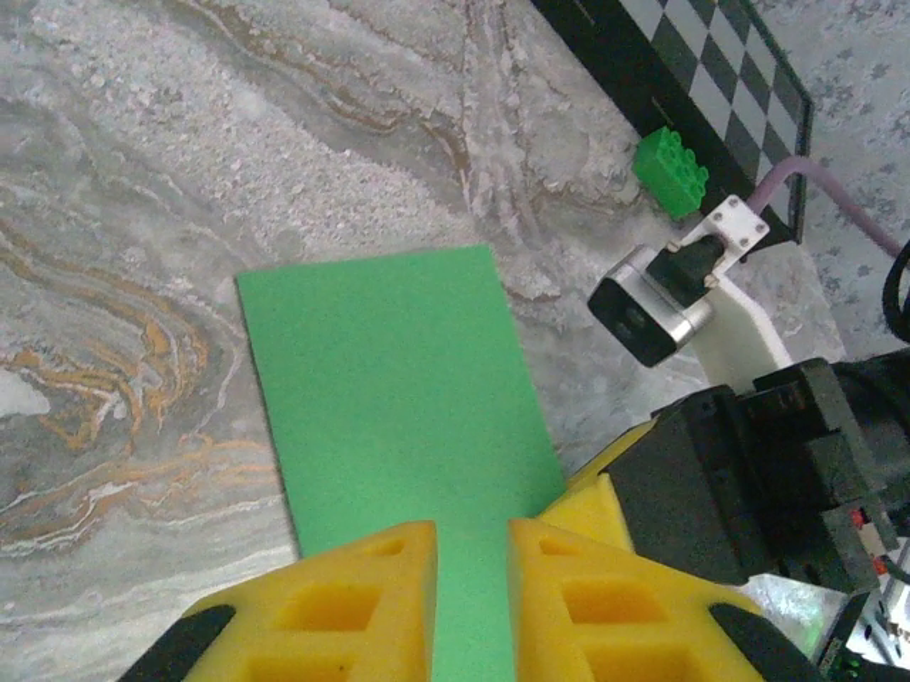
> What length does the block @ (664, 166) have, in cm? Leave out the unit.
5.6
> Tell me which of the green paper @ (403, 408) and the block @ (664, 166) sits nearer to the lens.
green paper
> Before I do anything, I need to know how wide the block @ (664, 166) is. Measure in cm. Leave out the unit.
3.8
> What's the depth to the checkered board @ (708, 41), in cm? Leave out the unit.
37.2
